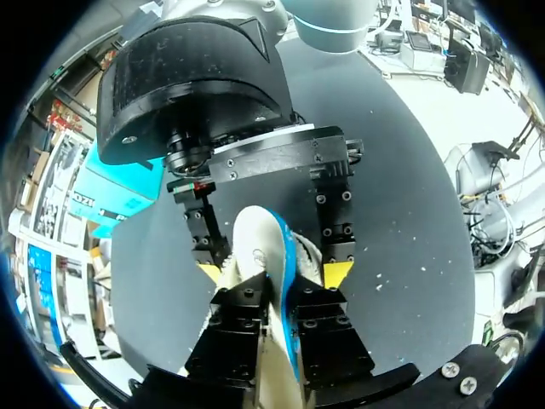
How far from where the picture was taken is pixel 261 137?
0.08m

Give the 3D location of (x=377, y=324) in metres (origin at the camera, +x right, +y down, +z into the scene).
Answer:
(0.084, 0.096, 0.111)

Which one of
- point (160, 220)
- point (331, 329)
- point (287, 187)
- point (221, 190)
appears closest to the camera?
point (331, 329)

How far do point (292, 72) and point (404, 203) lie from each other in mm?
279

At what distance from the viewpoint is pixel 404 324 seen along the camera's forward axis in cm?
10.1

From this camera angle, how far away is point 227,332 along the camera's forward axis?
61 millimetres

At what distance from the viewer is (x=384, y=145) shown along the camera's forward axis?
157 millimetres

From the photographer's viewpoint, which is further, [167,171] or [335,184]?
[167,171]

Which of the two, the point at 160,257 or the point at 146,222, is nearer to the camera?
the point at 160,257

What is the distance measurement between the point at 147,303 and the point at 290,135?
31.4cm

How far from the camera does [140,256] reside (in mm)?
240

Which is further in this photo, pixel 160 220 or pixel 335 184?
pixel 160 220

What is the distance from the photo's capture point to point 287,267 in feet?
0.32

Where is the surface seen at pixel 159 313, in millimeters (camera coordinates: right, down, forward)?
(-175, 154, 192)

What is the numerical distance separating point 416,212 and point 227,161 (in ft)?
0.52

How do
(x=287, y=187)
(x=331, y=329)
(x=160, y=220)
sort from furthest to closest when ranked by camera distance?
1. (x=160, y=220)
2. (x=287, y=187)
3. (x=331, y=329)

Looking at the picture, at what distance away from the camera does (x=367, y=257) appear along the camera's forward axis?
0.13 metres

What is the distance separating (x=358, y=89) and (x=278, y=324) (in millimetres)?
278

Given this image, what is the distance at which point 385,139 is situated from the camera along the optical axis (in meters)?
0.16

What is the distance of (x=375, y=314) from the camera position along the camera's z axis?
0.376ft

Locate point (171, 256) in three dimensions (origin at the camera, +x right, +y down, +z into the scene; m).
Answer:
(-0.145, 0.065, 0.211)

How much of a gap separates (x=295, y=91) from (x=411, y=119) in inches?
6.68

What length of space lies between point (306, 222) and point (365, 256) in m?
0.06
